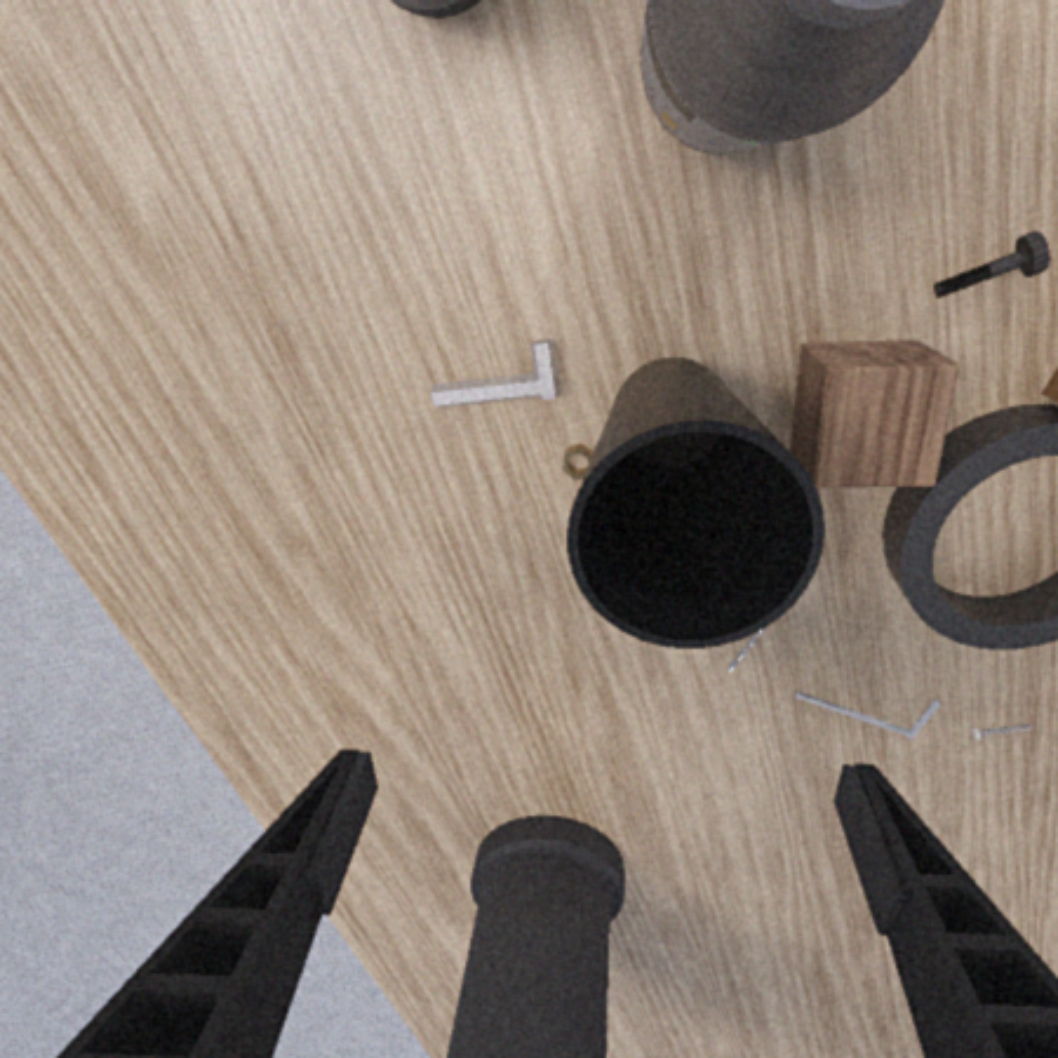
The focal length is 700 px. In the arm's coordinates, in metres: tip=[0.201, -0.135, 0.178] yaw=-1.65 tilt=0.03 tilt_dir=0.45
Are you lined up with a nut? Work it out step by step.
Nut: pixel (572, 452)
Going straight down, the gripper lands at: (612, 555)
Error right in the image ≈ -0.018 m
Error up in the image ≈ 0.005 m
Image right, in the arm's axes = (cos(yaw), sin(yaw)) = (cos(-1.65), sin(-1.65)) = (-0.079, -0.997)
Image up, in the arm's axes = (-sin(yaw), cos(yaw)) = (0.997, -0.079)
Move = error right · image right + error up · image up = -0.018 · (-0.079, -0.997) + 0.005 · (0.997, -0.079) = (0.006, 0.018) m
New position = tip + move = (0.201, -0.135) + (0.006, 0.018) = (0.207, -0.117) m
Length of the move = √(0.006² + 0.018²) = 0.019 m
Lined up (within 0.02 m)? 0.019 < 0.02, so yes
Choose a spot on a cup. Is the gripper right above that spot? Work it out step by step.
Cup: pixel (692, 513)
Going straight down, the gripper lands at: (612, 555)
Error right in the image ≈ 0.028 m
Error up in the image ≈ -0.005 m, after correcting for the viewing angle (in raw pixels, the point is above the landing spot)
Image right, in the arm's axes = (cos(yaw), sin(yaw)) = (cos(-1.65), sin(-1.65)) = (-0.079, -0.997)
Image up, in the arm's axes = (-sin(yaw), cos(yaw)) = (0.997, -0.079)
Move = error right · image right + error up · image up = 0.028 · (-0.079, -0.997) + (-0.005) · (0.997, -0.079) = (-0.007, -0.028) m
New position = tip + move = (0.201, -0.135) + (-0.007, -0.028) = (0.194, -0.163) m
Length of the move = √((-0.007)² + (-0.028)²) = 0.029 m
Lined up (within 0.02 m)? 0.029 ≥ 0.02, so no
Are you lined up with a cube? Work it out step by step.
Cube: pixel (871, 412)
Going straight down, the gripper lands at: (612, 555)
Error right in the image ≈ 0.086 m
Error up in the image ≈ 0.034 m
Image right, in the arm's axes = (cos(yaw), sin(yaw)) = (cos(-1.65), sin(-1.65)) = (-0.079, -0.997)
Image up, in the arm's axes = (-sin(yaw), cos(yaw)) = (0.997, -0.079)
Move = error right · image right + error up · image up = 0.086 · (-0.079, -0.997) + 0.034 · (0.997, -0.079) = (0.027, -0.088) m
New position = tip + move = (0.201, -0.135) + (0.027, -0.088) = (0.228, -0.223) m
Length of the move = √(0.027² + (-0.088)²) = 0.092 m
Lined up (within 0.02 m)? 0.092 ≥ 0.02, so no
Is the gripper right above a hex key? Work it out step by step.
Hex key: pixel (506, 386)
Going straight down, the gripper lands at: (612, 555)
Error right in the image ≈ -0.044 m
Error up in the image ≈ 0.032 m
Image right, in the arm's axes = (cos(yaw), sin(yaw)) = (cos(-1.65), sin(-1.65)) = (-0.079, -0.997)
Image up, in the arm's axes = (-sin(yaw), cos(yaw)) = (0.997, -0.079)
Move = error right · image right + error up · image up = -0.044 · (-0.079, -0.997) + 0.032 · (0.997, -0.079) = (0.035, 0.041) m
New position = tip + move = (0.201, -0.135) + (0.035, 0.041) = (0.236, -0.094) m
Length of the move = √(0.035² + 0.041²) = 0.054 m
Lined up (within 0.02 m)? 0.054 ≥ 0.02, so no
